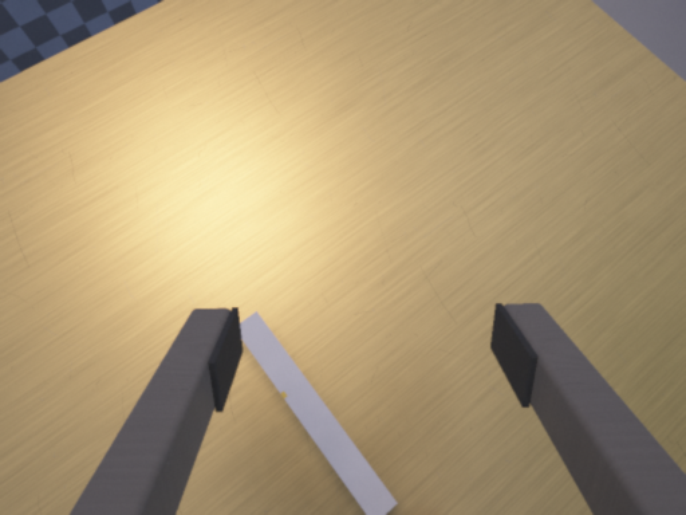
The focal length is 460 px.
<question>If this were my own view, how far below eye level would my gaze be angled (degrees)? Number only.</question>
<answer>71</answer>
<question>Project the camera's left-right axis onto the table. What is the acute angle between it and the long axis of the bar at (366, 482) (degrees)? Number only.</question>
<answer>52</answer>
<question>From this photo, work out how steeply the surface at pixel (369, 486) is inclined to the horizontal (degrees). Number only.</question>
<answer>0</answer>
